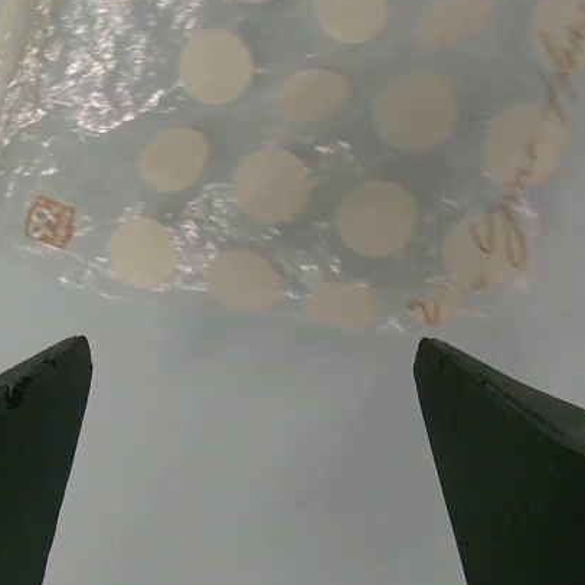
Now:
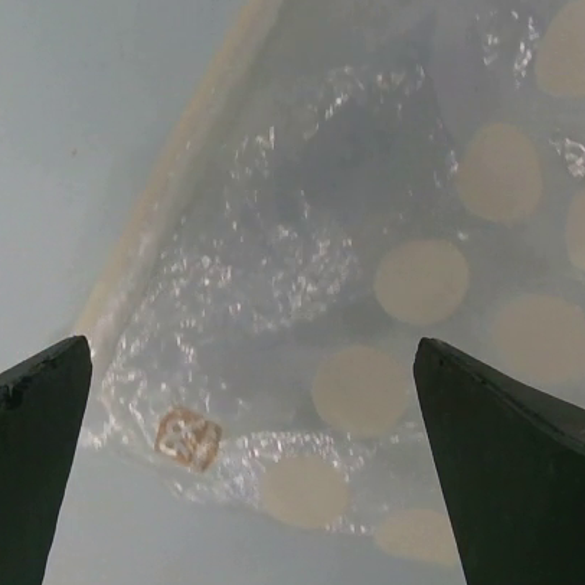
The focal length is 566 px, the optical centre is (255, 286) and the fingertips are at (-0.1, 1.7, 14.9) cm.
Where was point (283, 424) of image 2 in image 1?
[121, 198]
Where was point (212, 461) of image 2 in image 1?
[69, 237]
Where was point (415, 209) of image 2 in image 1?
out of view
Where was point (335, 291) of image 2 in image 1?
[151, 84]
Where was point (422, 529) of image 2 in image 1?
[247, 281]
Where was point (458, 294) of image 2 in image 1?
[245, 75]
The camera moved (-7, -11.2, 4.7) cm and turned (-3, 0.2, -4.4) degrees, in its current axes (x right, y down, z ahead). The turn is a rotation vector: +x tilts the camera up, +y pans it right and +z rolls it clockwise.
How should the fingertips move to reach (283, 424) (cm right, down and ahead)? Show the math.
Match in image 1: (121, 198)
Lens distortion: small
Corrected for the turn = (121, 198) rotated by (3, -0.2, 4.4) degrees = (126, 157)
Shift in y = 157 - 424 = -267 px
Pixels from centre = 157 - 286 = -129 px
Depth = (focal length × move down - pixels from centre × move ahead) / shift = (566 × (-11.2) - (-129) × 4.7) / (-267) = (-6339.2 - (-606.3)) / (-267) = -5732.9 / (-267) = 21.5 cm
Right of the camera = (x - centre x) × depth / focal length = (283 - 255) × 21.5 / 566 = 1.1 cm
Down from the camera = (y - centre y) × depth / focal length = (424 - 286) × 21.5 / 566 = 5.2 cm
From the fingertips = (right, down, depth) - fingertips = (1.1, 5.2, 21.5) - (-0.1, 1.7, 14.9) = (1.2, 3.5, 6.6) cm
If I closed now, would that point be between the fingertips? no
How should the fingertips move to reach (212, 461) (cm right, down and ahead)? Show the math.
Match in image 1: (69, 237)
Lens distortion: small
Corrected for the turn = (69, 237) rotated by (3, -0.2, 4.4) degrees = (71, 193)
Shift in y = 193 - 461 = -268 px
Pixels from centre = 193 - 286 = -93 px
Depth = (focal length × move down - pixels from centre × move ahead) / shift = (566 × (-11.2) - (-93) × 4.7) / (-268) = (-6339.2 - (-437.1)) / (-268) = -5902.1 / (-268) = 22.0 cm
Right of the camera = (x - centre x) × depth / focal length = (212 - 255) × 22.0 / 566 = -1.7 cm
Down from the camera = (y - centre y) × depth / focal length = (461 - 286) × 22.0 / 566 = 6.8 cm
From the fingertips = (right, down, depth) - fingertips = (-1.7, 6.8, 22.0) - (-0.1, 1.7, 14.9) = (-1.6, 5.1, 7.1) cm
If I closed now, would that point be between the fingertips? no
